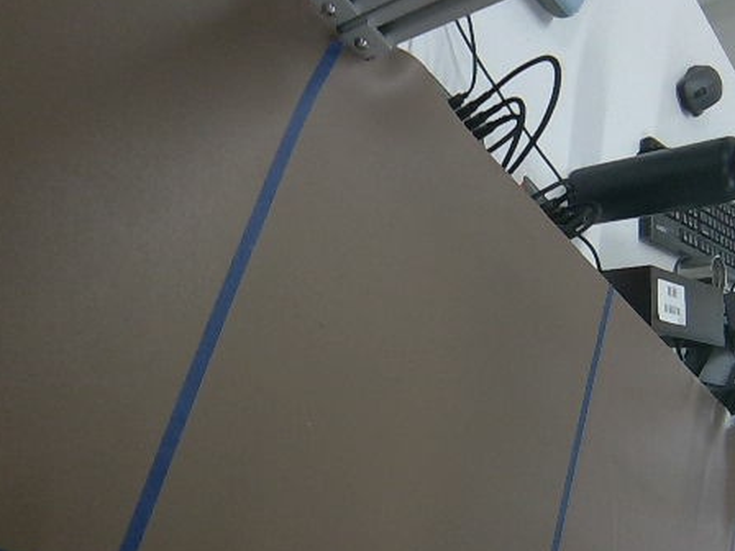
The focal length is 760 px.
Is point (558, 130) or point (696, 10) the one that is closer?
point (558, 130)

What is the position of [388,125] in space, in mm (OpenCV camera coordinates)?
(14, -105, 543)

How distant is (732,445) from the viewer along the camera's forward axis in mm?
961

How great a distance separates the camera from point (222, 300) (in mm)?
426

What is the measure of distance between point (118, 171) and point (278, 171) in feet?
0.351

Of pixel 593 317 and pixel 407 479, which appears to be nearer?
pixel 407 479

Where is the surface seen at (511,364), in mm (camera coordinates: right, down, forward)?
(117, 74, 627)

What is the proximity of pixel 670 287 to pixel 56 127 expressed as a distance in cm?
79.4

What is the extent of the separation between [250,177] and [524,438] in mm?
332

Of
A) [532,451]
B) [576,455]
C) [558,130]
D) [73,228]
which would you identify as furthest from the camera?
[558,130]

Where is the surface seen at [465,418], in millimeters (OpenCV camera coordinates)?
(74, 109, 576)

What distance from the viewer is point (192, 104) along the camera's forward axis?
42.6 cm

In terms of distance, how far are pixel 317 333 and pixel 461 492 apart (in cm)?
18.6

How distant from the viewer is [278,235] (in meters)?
0.461

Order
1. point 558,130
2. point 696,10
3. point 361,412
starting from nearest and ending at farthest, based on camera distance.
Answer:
point 361,412, point 558,130, point 696,10

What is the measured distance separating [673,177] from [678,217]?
294mm

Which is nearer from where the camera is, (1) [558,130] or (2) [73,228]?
(2) [73,228]

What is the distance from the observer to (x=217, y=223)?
1.410 feet

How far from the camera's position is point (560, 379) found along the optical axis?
0.680 metres

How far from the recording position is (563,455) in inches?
26.54

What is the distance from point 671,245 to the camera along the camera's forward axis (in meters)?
1.092

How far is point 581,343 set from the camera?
0.711 m

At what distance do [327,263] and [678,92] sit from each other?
904 millimetres
